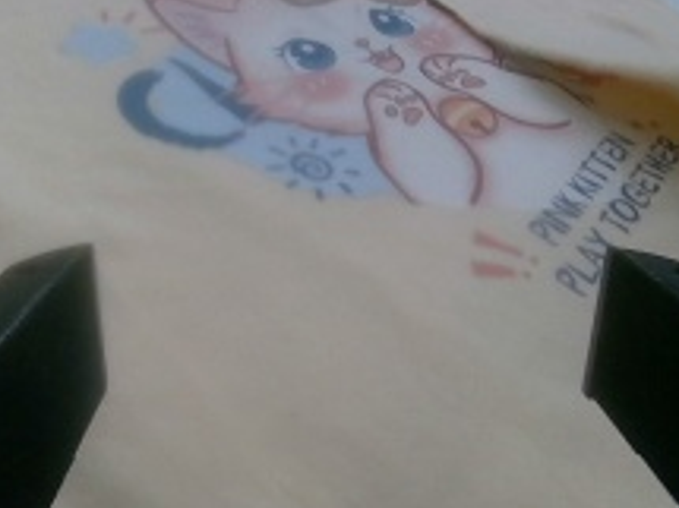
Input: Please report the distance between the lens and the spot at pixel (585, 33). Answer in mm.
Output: 334 mm
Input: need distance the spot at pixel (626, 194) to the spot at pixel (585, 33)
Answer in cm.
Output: 11.2 cm
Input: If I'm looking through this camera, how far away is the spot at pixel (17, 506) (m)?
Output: 0.072 m
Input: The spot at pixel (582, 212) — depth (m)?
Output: 0.247 m
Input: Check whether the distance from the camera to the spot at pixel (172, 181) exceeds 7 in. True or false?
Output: True
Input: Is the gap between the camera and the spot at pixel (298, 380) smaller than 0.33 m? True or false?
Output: True
